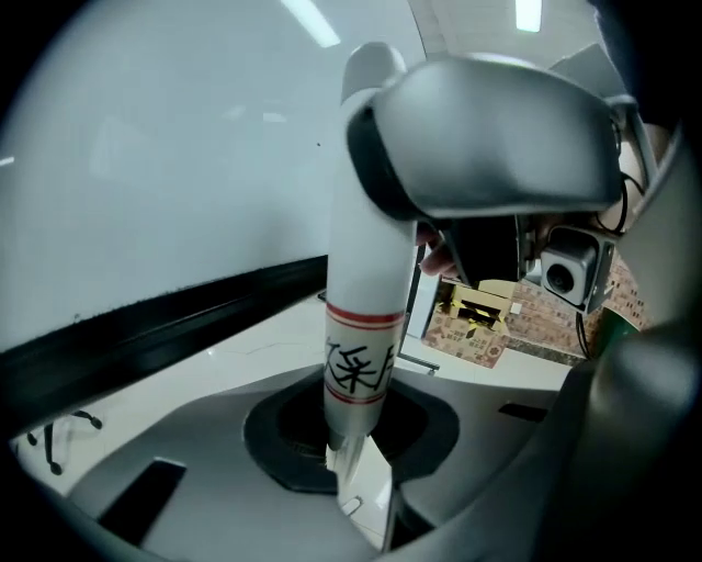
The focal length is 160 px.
please estimate depth for the point at (450,294)
[centimetres] Return JSON.
=> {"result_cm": 119.2}
How far away does the point at (471,299) sit from the point where this was shot (centimetres)? Return JSON.
=> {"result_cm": 96.1}
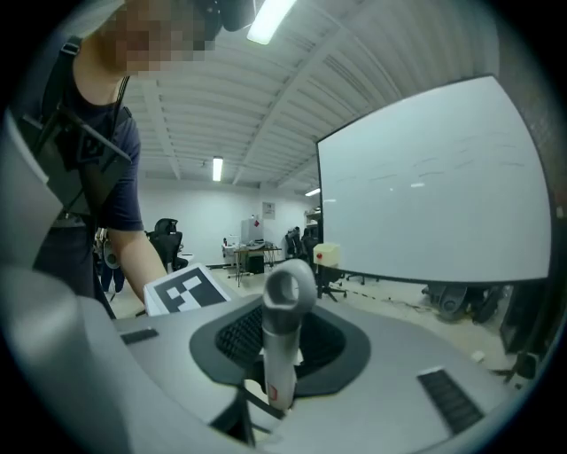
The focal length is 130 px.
please estimate depth for the grey handle seen at (283,328)
[centimetres] Return JSON.
=> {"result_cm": 7.6}
How far away does the point at (231,238) sit from the point where this was shot (centimetres)? Return JSON.
=> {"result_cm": 319.3}
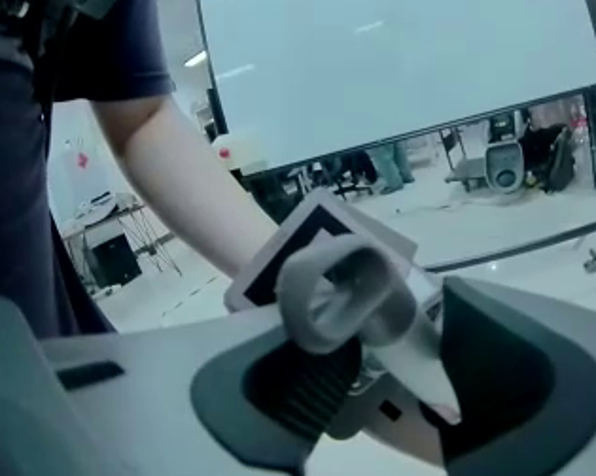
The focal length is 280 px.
please estimate depth for the point at (371,176)
[centimetres] Return JSON.
=> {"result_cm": 317.3}
How far away does the whiteboard seen at (388,0) sit from the point where this was shot (centimetres)? Return JSON.
=> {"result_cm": 54.1}
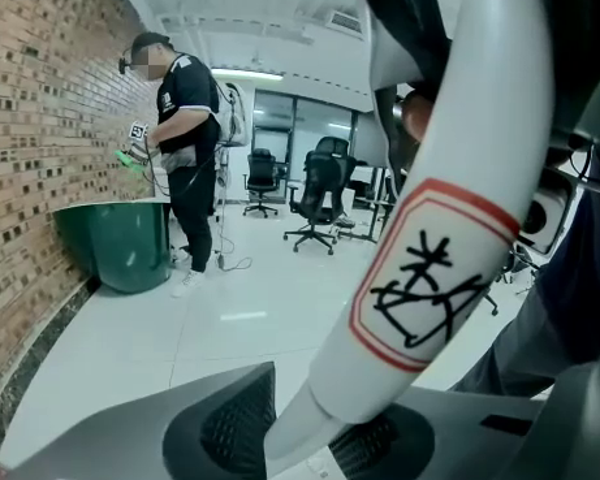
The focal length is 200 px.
please estimate depth for the green bin seen at (124,242)
[centimetres] Return JSON.
=> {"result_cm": 87.0}
How far away does the point at (322,95) sit from the point where this was shot (centimetres)? Return JSON.
=> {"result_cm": 435.5}
